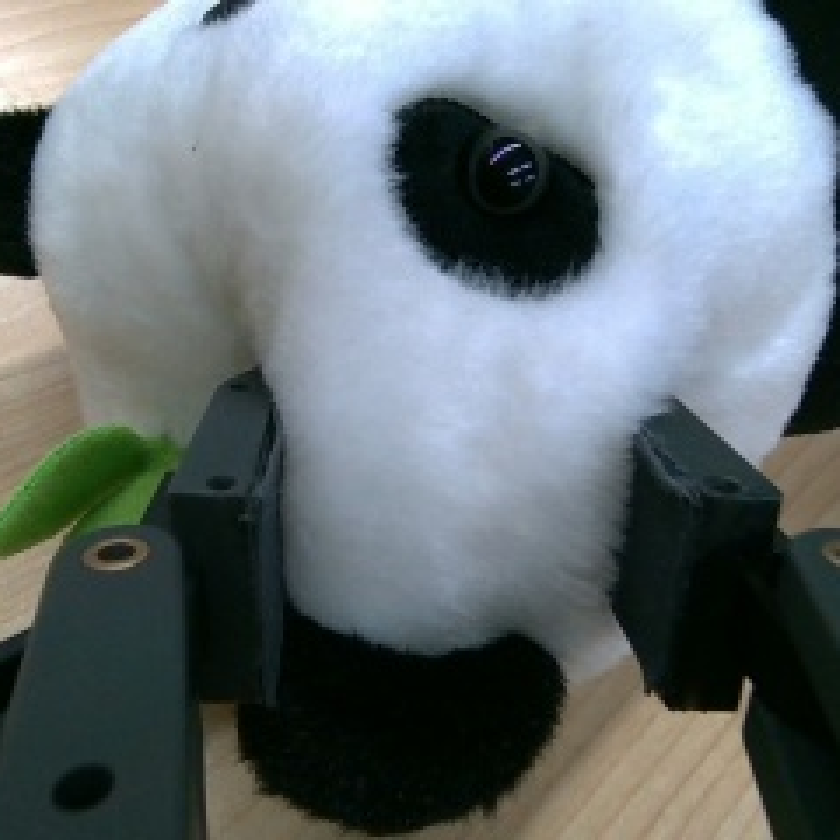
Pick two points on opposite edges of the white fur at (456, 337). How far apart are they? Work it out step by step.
Actual size ≈ 10.0 cm
Edges: (68, 337), (820, 337)
Size in the image = 820 − 68 = 752 px
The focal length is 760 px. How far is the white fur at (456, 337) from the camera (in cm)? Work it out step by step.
Distance = focal length × actual size / size in the image = 760 × 10.0 / 752 = 10.1 cm
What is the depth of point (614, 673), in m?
0.149
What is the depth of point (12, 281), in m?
0.184
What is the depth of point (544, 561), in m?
0.090
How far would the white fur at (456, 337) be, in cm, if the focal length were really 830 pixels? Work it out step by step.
Distance = focal length × actual size / size in the image = 830 × 10.0 / 752 = 11.0 cm
